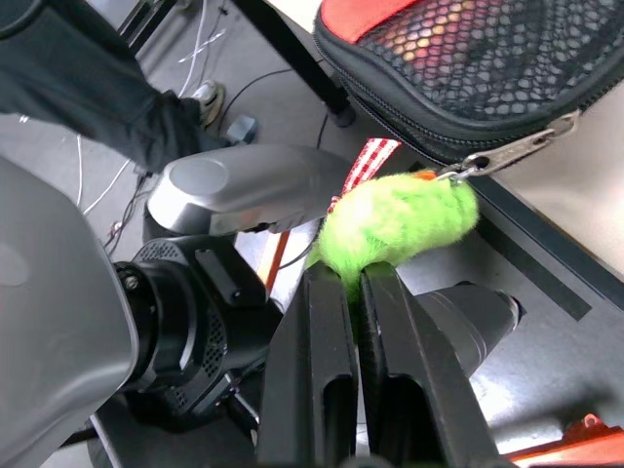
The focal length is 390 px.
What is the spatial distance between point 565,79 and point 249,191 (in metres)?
0.279

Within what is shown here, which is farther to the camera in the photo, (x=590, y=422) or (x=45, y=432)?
(x=590, y=422)

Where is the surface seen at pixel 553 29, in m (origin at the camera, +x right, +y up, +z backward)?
(0.090, 0.075, -0.139)

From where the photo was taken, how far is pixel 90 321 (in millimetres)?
127

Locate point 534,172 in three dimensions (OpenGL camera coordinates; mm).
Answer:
(93, 25, -156)

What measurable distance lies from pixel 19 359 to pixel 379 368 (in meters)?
0.107

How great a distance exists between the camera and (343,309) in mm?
73

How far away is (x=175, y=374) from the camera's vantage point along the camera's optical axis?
0.201m

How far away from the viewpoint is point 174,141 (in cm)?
98.5

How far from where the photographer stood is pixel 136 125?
89.9 cm

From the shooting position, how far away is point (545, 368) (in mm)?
763

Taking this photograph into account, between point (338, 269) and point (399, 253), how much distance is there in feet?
0.047

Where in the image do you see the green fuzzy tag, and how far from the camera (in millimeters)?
(399,219), 84 millimeters

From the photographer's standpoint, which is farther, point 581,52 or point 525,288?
point 525,288

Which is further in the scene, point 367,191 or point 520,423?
point 520,423

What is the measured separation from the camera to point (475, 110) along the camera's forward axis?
13.8cm

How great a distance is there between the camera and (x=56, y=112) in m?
0.811

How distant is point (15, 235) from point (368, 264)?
0.112 meters
